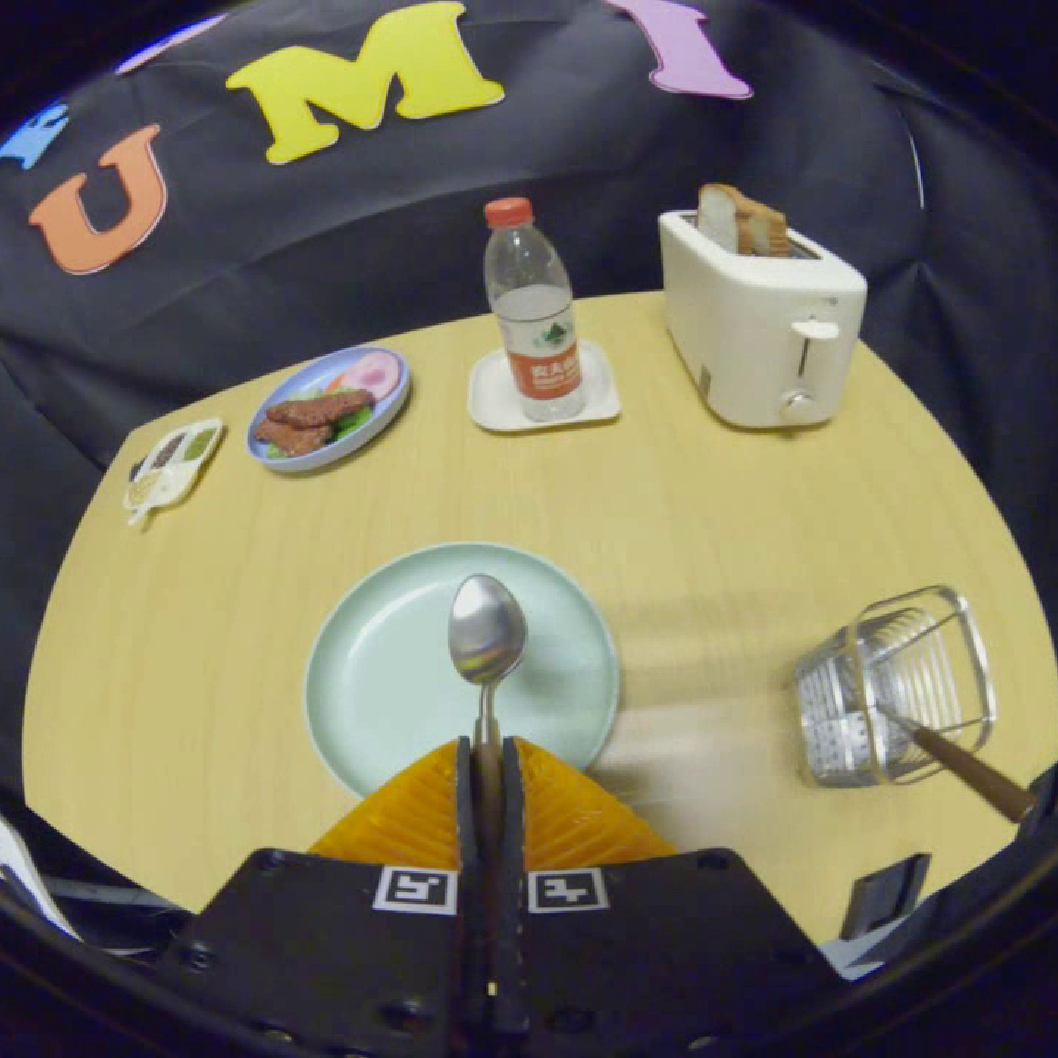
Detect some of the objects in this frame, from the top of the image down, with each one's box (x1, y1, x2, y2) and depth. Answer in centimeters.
- bread slice: [697, 184, 791, 257]; 25.2 cm
- plastic water bottle: [483, 197, 585, 422]; 29.4 cm
- white toaster: [658, 212, 867, 428]; 27.1 cm
- white square plate: [467, 341, 622, 432]; 45.8 cm
- blue oval plate: [244, 345, 410, 473]; 54.3 cm
- brown cooked meat: [267, 389, 373, 428]; 46.4 cm
- brown cooked meat: [254, 419, 332, 457]; 45.6 cm
- light green plate: [304, 542, 619, 796]; 30.0 cm

